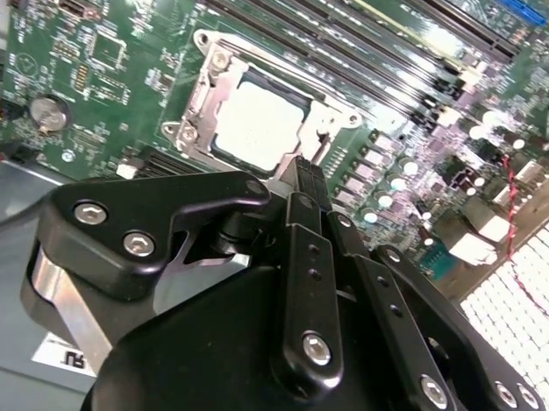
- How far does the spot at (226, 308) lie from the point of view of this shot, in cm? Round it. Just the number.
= 7
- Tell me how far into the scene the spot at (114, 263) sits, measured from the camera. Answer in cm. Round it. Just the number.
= 7
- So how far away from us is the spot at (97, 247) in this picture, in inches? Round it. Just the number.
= 3
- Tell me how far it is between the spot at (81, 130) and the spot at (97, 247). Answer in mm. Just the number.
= 172
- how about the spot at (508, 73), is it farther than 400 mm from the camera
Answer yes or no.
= no
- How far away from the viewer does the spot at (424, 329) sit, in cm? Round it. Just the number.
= 10
